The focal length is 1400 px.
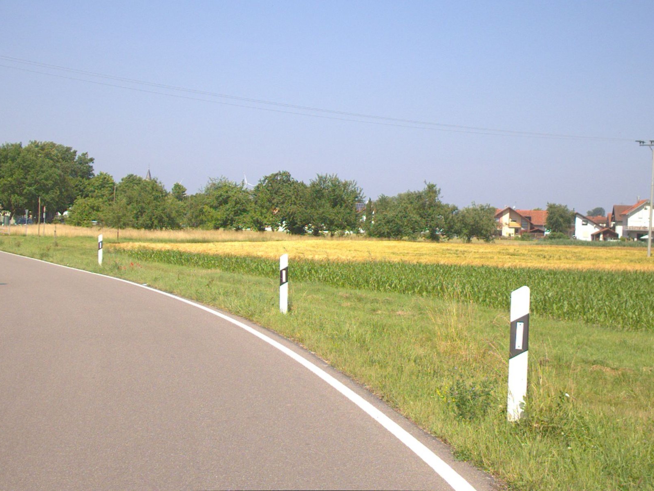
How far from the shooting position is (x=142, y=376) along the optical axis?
14.1m

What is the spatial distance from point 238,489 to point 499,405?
2874 millimetres

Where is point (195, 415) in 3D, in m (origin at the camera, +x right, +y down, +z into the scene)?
(-1.04, 1.34, 11.11)

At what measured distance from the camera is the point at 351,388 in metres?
12.8

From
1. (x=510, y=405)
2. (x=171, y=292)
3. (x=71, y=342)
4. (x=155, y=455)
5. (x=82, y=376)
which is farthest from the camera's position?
(x=171, y=292)

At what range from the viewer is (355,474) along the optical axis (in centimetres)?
841

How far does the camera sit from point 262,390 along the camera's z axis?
12756 mm

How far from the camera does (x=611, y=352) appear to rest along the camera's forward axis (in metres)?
24.5

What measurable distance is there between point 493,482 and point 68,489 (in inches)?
97.2

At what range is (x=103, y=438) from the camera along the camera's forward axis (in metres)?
9.97

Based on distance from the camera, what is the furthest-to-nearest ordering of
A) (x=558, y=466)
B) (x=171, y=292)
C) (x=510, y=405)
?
1. (x=171, y=292)
2. (x=510, y=405)
3. (x=558, y=466)

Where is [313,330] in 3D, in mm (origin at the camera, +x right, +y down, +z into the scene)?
(-179, 1134, 18865)

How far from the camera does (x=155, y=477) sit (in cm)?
830

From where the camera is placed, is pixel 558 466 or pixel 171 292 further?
pixel 171 292

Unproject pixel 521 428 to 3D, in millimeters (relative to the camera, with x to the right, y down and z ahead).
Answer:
(1286, 1203, 9298)

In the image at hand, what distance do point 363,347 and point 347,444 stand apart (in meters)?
6.90

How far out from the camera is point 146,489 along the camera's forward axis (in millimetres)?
7945

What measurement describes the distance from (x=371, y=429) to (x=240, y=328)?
33.3 ft

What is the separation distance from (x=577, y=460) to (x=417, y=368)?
6200mm

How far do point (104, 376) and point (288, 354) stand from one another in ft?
9.49

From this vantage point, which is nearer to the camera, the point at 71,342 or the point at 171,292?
the point at 71,342

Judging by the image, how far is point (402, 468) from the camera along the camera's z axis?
8611 mm

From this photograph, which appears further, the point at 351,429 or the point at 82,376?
the point at 82,376
